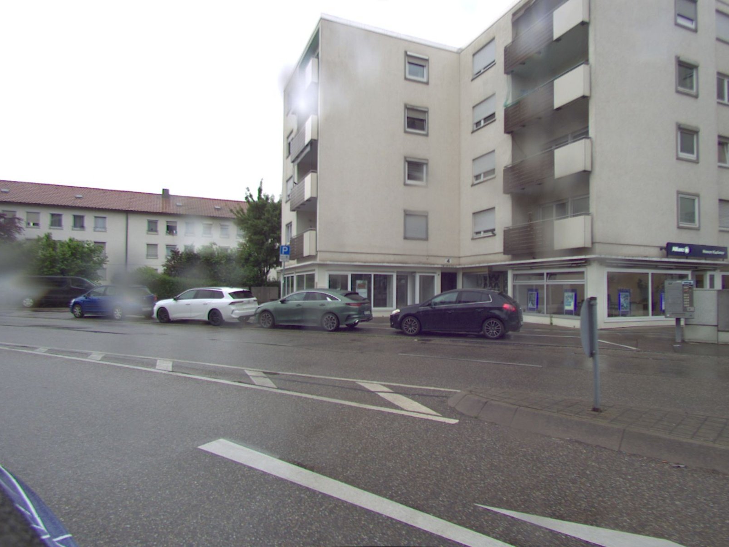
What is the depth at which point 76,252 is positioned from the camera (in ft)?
108

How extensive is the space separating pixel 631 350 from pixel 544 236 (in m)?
8.63

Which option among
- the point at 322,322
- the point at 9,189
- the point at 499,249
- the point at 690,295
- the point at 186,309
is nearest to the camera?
the point at 690,295

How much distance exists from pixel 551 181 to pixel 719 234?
7.67 meters

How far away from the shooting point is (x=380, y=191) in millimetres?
23124

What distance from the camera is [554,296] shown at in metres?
21.5

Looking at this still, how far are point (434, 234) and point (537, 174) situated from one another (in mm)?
6886

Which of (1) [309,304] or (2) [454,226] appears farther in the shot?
(2) [454,226]

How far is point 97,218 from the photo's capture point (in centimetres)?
4946

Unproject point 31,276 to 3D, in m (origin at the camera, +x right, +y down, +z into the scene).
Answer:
(-20.48, 0.20, 29.02)

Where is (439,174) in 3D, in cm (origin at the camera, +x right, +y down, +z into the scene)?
(410, -522, 2443)

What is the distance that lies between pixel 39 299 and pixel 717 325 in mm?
34244

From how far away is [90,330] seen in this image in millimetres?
14285

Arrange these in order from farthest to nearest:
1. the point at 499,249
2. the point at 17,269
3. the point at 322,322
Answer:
the point at 17,269 → the point at 499,249 → the point at 322,322

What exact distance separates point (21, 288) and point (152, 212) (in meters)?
23.4

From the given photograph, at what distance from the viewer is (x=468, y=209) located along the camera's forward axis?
78.9 feet

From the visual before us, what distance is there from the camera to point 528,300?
21.0m

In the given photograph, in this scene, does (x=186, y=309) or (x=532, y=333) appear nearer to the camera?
(x=532, y=333)

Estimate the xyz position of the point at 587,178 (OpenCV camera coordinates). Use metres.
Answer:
(9.22, -3.82, 18.39)

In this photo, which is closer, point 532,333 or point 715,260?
point 532,333

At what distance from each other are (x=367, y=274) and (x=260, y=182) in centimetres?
1451

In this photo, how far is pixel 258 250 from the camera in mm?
37957

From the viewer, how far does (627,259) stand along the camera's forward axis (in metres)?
16.5
